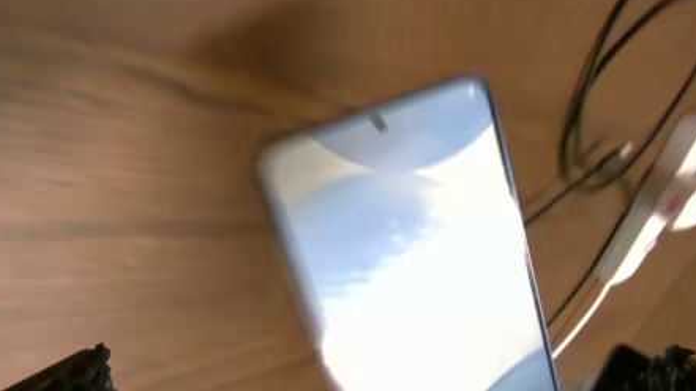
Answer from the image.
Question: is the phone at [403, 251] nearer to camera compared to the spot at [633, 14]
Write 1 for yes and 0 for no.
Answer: 1

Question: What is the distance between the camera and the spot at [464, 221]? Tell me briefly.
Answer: Close to 159 millimetres.

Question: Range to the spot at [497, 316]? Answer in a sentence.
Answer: I'd estimate 170 millimetres.

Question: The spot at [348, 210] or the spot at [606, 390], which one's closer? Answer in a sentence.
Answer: The spot at [348, 210] is closer to the camera.

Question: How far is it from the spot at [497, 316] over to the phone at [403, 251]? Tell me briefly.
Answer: Approximately 44 millimetres.

